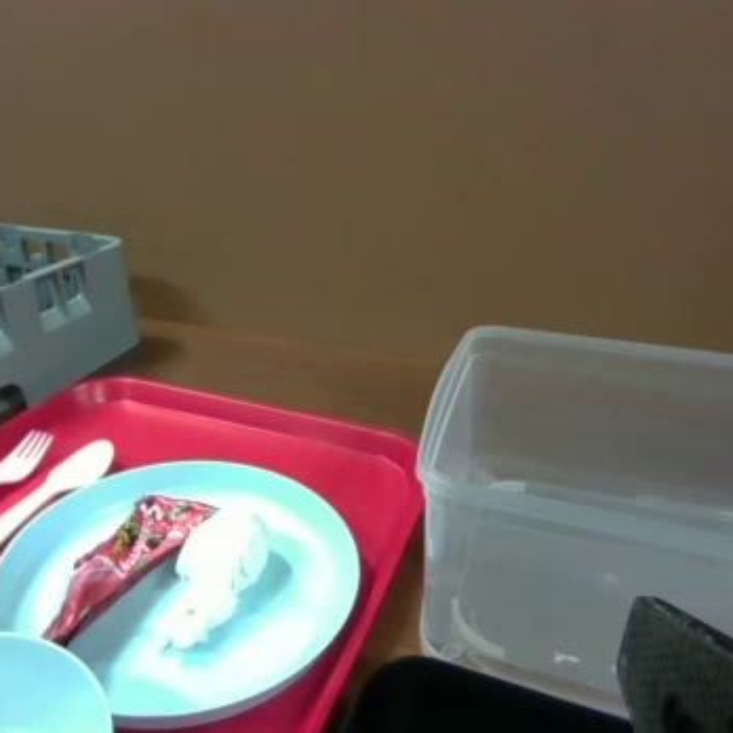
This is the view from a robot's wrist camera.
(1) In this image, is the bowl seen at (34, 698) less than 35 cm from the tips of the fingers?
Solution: yes
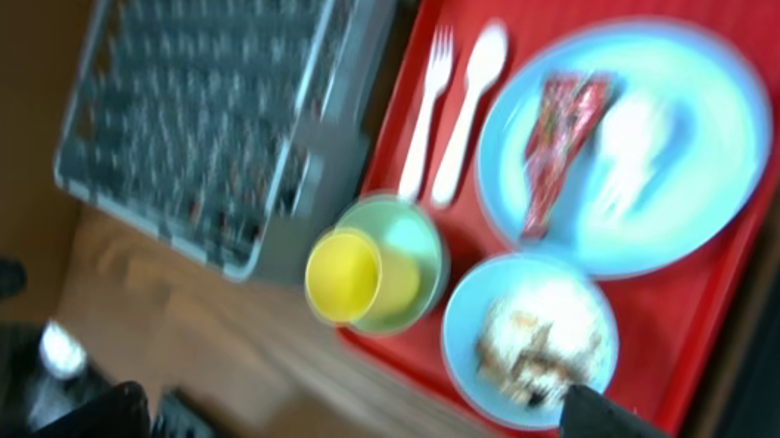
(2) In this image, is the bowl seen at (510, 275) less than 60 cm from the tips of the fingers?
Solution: yes
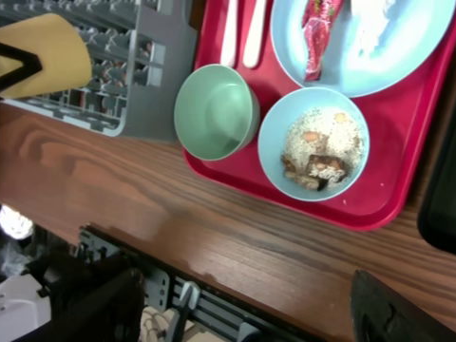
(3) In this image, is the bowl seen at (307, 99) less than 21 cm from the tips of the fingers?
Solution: no
